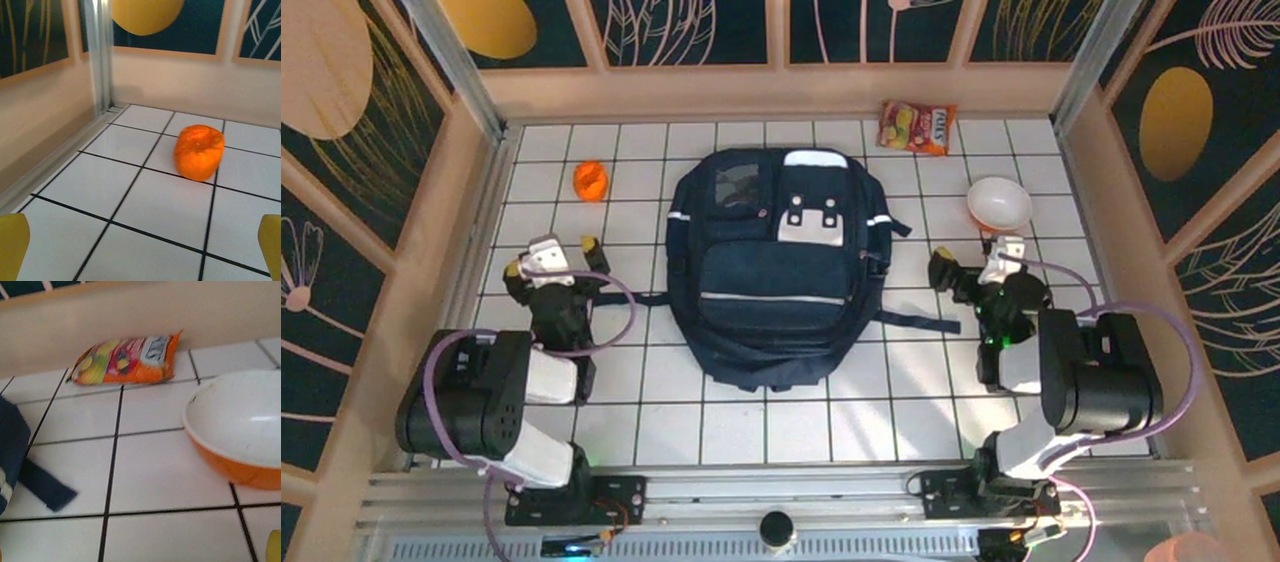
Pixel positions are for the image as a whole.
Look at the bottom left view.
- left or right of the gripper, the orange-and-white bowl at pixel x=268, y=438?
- Right!
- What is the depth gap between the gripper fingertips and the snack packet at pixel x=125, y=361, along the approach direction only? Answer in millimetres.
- 305 mm ahead.
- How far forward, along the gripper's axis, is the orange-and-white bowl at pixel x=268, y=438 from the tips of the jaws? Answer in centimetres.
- Approximately 13.5 cm.
